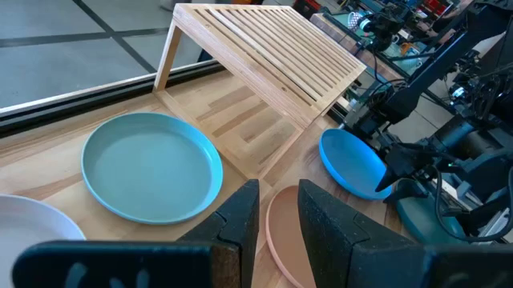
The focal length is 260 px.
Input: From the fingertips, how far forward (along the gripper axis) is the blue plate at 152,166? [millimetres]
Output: Roughly 243 mm.
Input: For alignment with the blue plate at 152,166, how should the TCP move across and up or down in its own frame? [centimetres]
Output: Left 16 cm, down 10 cm.
